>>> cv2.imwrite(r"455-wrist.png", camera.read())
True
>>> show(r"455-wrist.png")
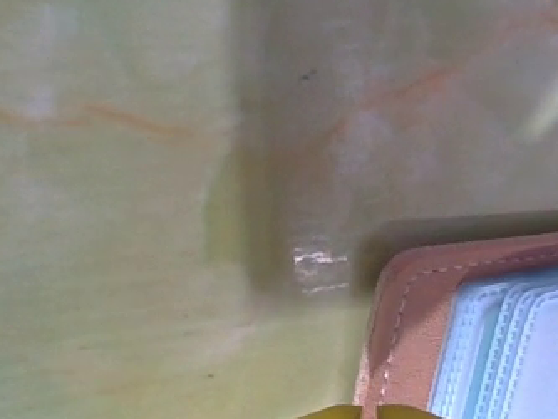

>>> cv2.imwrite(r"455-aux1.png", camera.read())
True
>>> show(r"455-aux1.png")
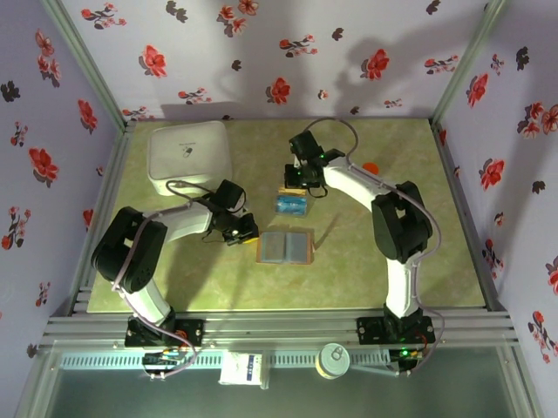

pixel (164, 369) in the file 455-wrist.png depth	3.5in
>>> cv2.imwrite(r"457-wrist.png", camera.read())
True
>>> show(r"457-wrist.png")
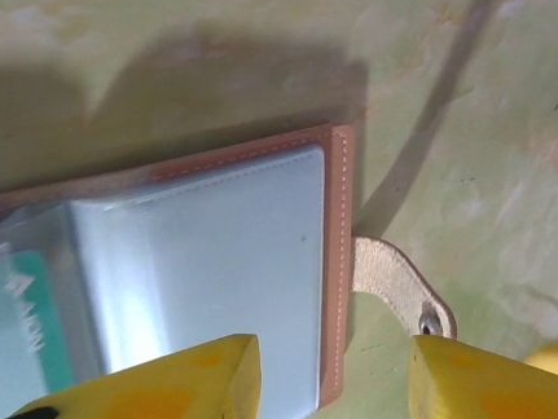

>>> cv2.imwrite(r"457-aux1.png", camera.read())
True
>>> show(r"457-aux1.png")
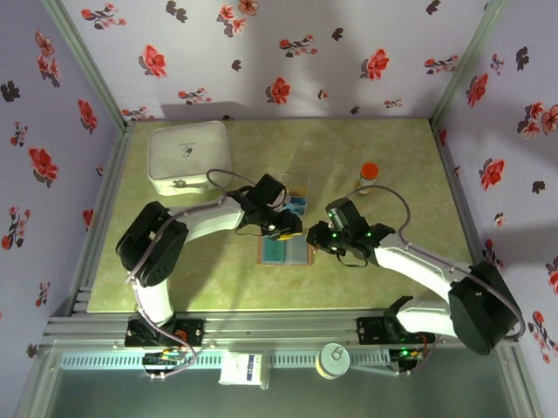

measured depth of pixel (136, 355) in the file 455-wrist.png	3.4in
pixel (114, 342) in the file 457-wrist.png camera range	4.6in
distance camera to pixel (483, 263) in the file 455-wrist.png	3.9in
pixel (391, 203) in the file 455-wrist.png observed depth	3.7in
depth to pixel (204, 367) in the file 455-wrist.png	3.6in
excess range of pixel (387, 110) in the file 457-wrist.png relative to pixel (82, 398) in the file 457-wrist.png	3.3in
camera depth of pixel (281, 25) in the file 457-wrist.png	4.8in
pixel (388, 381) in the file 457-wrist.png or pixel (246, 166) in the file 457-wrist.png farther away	pixel (388, 381) in the file 457-wrist.png
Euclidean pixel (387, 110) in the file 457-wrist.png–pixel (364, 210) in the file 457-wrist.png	1.3in
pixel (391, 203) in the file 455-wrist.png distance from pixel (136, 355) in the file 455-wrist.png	1.6in
